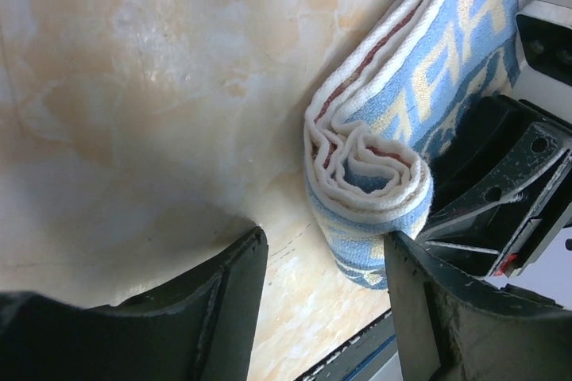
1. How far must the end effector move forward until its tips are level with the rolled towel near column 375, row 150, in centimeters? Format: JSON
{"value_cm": 2.1}
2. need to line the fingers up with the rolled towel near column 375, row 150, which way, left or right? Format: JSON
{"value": "right"}
